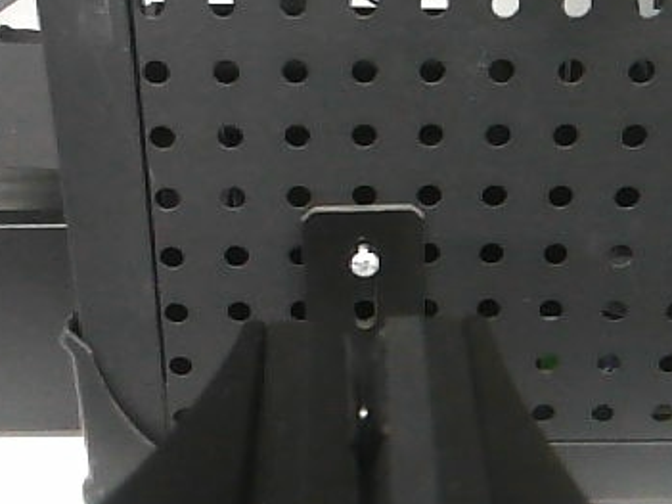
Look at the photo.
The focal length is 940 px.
(1) How big is the depth gap between the small screwed bracket at 364,252 and the spot at pixel 263,487? Give it in inches.
Solution: The small screwed bracket at 364,252 is 5.8 in farther back.
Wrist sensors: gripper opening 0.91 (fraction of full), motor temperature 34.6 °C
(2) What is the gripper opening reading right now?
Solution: The gripper opening reads 0.91 of full.
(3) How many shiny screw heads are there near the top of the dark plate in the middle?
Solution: There is one shiny screw head there.
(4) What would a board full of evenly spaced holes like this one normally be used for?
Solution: It is normally used for hanging or mounting tools and other items.
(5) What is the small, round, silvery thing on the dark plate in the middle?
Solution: A screw head
